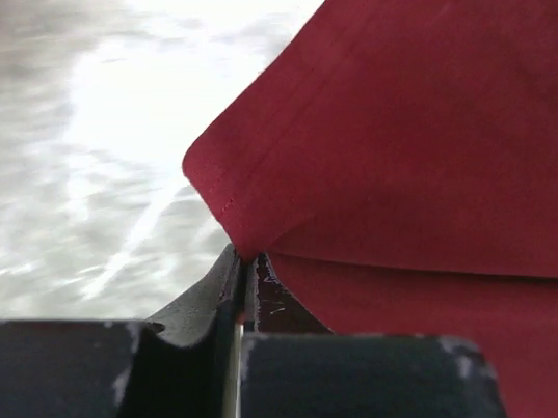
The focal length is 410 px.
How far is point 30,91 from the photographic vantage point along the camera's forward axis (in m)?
0.205

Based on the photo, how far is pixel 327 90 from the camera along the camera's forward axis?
178mm

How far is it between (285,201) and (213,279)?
0.079m

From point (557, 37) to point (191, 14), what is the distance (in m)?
0.158

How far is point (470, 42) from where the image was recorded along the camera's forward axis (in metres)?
0.173

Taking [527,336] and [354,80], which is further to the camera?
[527,336]

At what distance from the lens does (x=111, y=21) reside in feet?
0.615

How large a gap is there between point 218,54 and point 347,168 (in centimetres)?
8.1

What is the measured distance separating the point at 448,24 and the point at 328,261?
116 mm

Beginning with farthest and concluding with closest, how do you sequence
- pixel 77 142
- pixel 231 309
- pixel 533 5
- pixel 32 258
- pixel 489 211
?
1. pixel 32 258
2. pixel 77 142
3. pixel 489 211
4. pixel 533 5
5. pixel 231 309

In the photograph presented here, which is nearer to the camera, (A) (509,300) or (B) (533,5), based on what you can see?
(B) (533,5)

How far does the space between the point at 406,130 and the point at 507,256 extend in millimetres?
81

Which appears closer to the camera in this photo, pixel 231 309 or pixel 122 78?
pixel 231 309

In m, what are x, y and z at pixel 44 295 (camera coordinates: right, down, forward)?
(-0.154, 0.057, 0.260)

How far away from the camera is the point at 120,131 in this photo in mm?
209

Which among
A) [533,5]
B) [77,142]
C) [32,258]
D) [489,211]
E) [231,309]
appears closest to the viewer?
[231,309]

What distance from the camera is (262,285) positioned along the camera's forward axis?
102 millimetres

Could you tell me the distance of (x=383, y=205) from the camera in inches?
7.39

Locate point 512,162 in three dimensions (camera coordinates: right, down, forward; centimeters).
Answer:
(10.7, -2.2, 18.9)

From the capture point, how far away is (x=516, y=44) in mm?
174

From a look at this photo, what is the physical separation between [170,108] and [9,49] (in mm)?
86

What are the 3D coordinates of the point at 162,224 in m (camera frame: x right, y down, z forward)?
(-0.067, 0.009, 0.231)

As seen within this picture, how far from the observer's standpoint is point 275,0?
0.586ft
